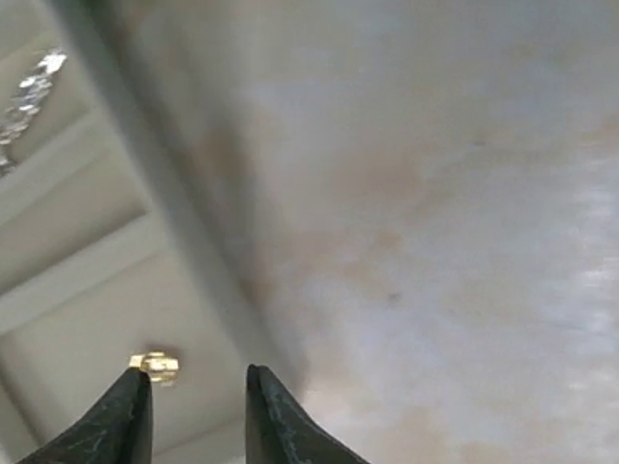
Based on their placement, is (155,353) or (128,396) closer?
(128,396)

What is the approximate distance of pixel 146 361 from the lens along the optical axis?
0.20 meters

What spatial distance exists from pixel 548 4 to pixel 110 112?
0.11 m

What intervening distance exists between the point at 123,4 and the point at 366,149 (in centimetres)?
7.6

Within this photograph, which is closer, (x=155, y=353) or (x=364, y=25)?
(x=364, y=25)

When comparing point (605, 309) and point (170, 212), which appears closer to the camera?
point (170, 212)

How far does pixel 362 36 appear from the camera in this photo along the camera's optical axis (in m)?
0.18

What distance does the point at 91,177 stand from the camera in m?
0.20

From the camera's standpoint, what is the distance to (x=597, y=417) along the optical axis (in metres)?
0.20

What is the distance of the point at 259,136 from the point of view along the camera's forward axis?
0.19 m

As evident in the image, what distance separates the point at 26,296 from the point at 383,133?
4.25 inches

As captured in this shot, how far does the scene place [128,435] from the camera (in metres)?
0.10

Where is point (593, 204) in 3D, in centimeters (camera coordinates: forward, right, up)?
(18.9, 7.1, 0.7)

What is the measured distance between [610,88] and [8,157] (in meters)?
0.16

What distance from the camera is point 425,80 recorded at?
0.19 meters

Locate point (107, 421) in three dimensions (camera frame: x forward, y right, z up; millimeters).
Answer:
(104, -31, -29)

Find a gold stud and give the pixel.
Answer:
(154, 366)

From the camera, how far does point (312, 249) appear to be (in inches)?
7.72
